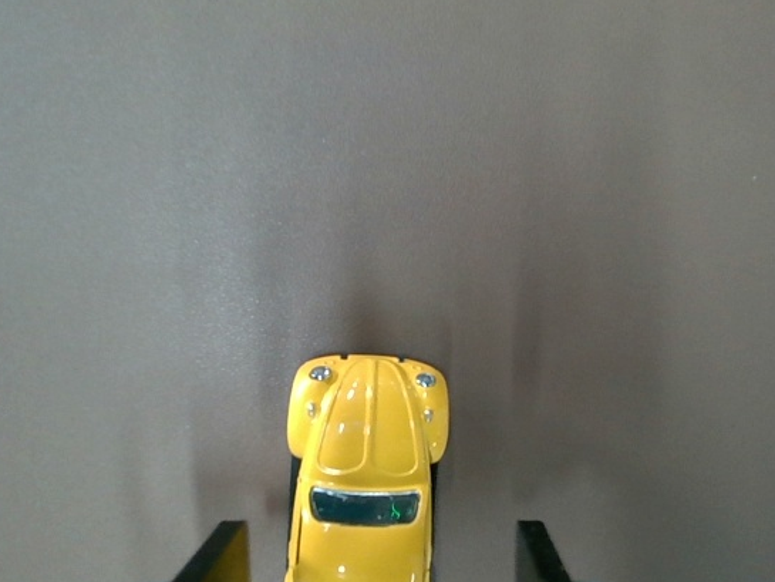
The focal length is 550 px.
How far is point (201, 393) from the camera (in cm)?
17.1
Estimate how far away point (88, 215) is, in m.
0.163
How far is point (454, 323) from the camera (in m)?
0.176
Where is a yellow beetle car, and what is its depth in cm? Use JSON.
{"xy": [370, 416], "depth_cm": 15.2}
